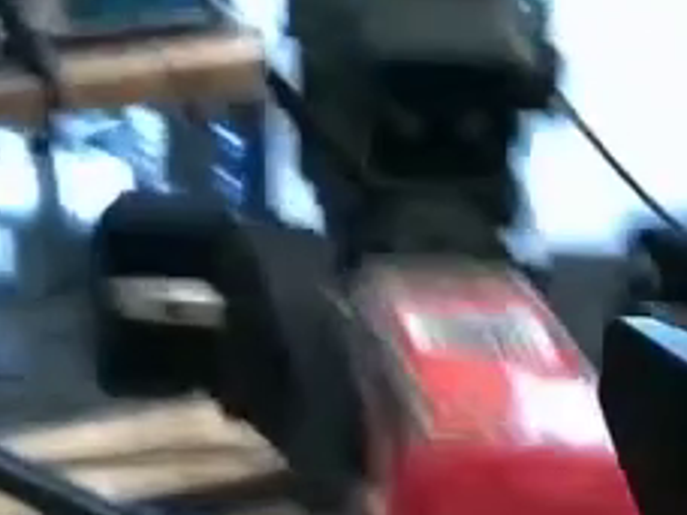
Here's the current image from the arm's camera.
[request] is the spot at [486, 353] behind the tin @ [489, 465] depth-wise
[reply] yes
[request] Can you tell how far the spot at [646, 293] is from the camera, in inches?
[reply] 10.2 in
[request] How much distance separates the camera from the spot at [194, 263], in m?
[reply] 0.270 m
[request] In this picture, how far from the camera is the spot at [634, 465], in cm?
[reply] 11.7 cm
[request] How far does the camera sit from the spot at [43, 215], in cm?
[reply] 266.9 cm
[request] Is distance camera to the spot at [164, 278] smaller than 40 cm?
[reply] yes
